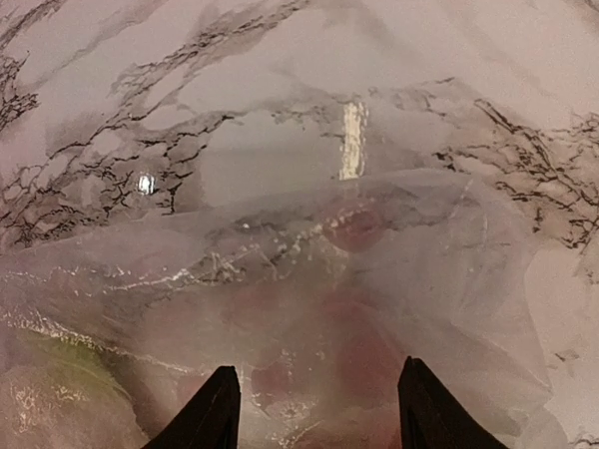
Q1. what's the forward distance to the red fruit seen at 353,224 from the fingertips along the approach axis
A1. About 5cm.

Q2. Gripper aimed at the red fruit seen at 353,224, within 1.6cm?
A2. No.

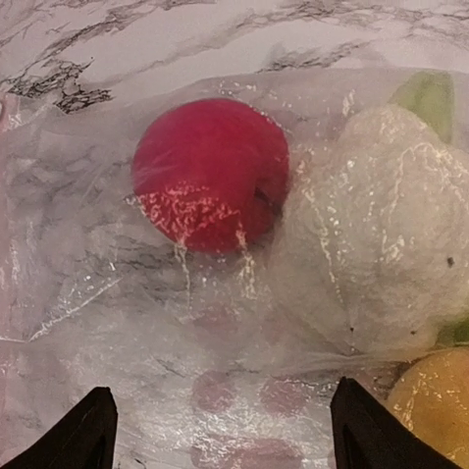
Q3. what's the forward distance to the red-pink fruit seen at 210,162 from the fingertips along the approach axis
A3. About 7cm.

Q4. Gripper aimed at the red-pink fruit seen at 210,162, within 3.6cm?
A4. No.

